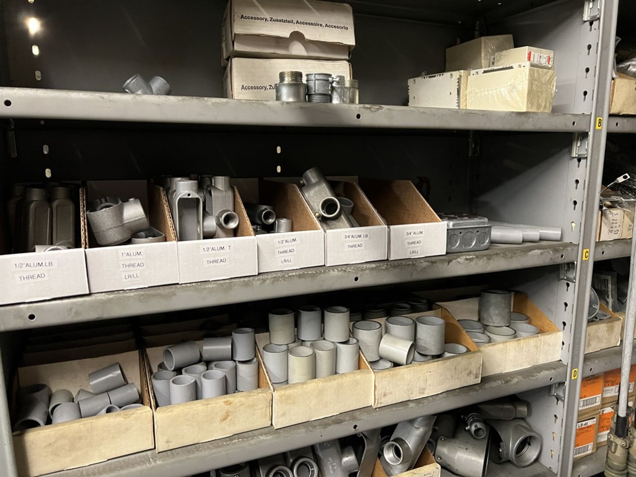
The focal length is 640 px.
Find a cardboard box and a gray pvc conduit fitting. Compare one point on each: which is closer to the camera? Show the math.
Cardboard box: at (207, 412), depth ≈ 85.5 cm
Gray pvc conduit fitting: at (514, 443), depth ≈ 113.1 cm
Compare the depths: 85.5 < 113.1
Closer: cardboard box
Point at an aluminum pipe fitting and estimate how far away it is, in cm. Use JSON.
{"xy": [116, 220], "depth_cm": 81.2}
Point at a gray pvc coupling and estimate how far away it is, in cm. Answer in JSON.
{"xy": [430, 335], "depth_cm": 97.8}
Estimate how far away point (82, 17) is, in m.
0.966
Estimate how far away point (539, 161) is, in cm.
112.0
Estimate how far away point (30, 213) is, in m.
0.806
